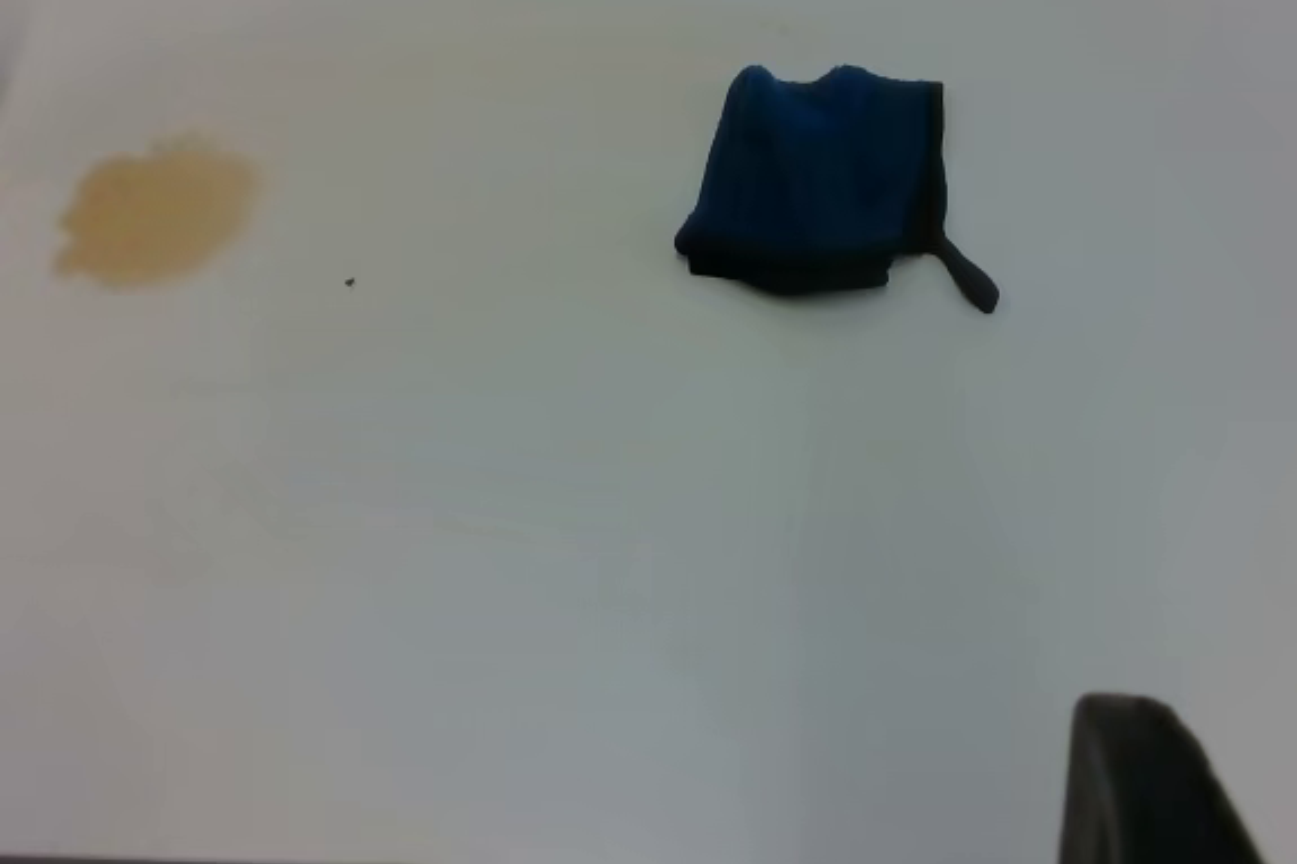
The blue rag at (815,208) is at a depth of fifty-nine centimetres.
The tea stain at (154,210) is approximately nine centimetres in width.
